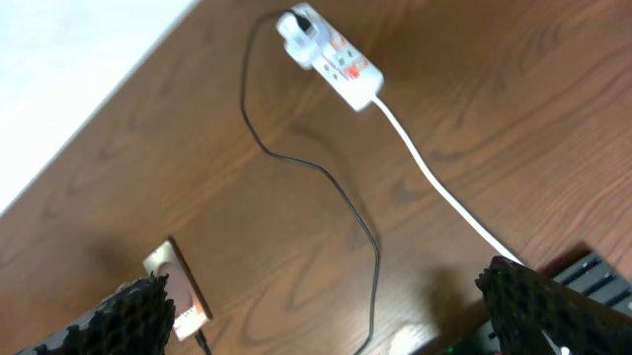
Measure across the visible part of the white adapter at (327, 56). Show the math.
Real span: about 6.5 cm
Opposite edges: (316, 69), (345, 38)
Apparent span = sqrt((345 - 316)^2 + (69 - 38)^2) = 42 px
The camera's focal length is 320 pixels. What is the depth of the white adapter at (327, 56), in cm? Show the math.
Distance = focal length * real span / apparent span = 320 * 6.5 / 42 = 49.5 cm
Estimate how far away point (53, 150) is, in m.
0.708
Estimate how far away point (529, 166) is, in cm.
41.0
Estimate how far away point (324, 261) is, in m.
0.482
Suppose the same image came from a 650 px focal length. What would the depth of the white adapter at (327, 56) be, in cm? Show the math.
Distance = focal length * real span / apparent span = 650 * 6.5 / 42 = 100.6 cm
